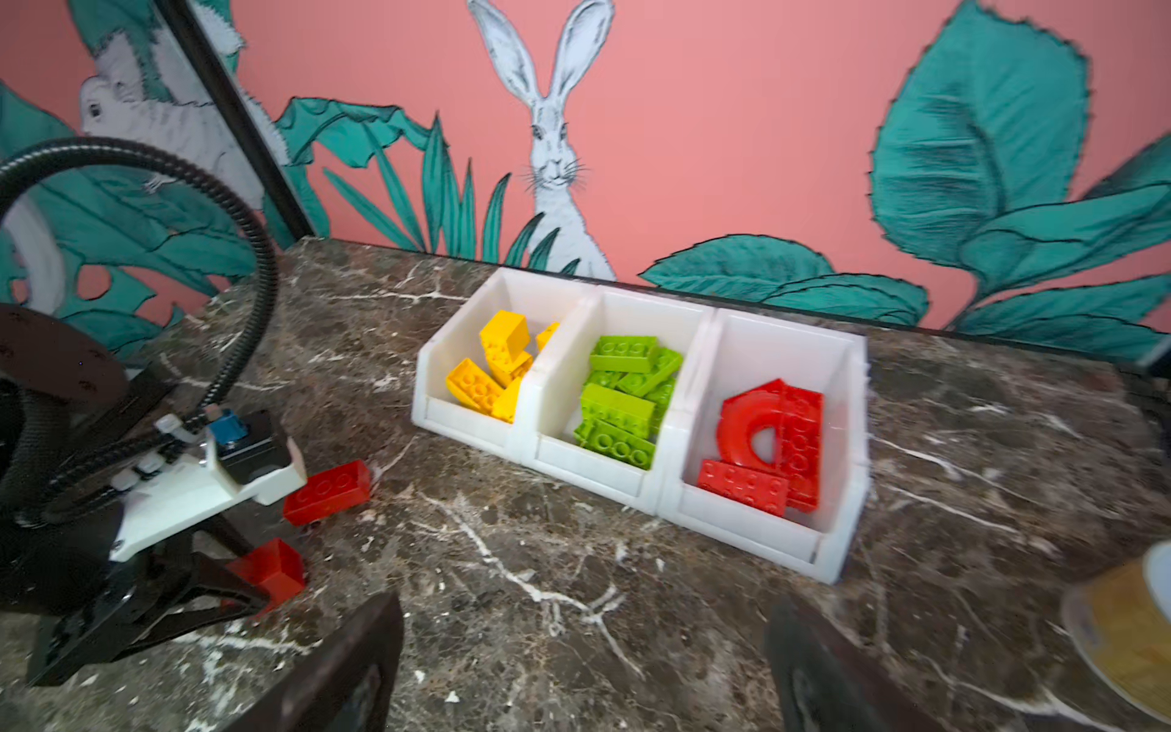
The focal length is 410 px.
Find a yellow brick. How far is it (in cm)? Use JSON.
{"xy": [506, 331], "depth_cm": 41.0}
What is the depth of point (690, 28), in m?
0.396
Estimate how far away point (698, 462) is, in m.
0.349
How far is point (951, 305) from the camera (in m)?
0.461
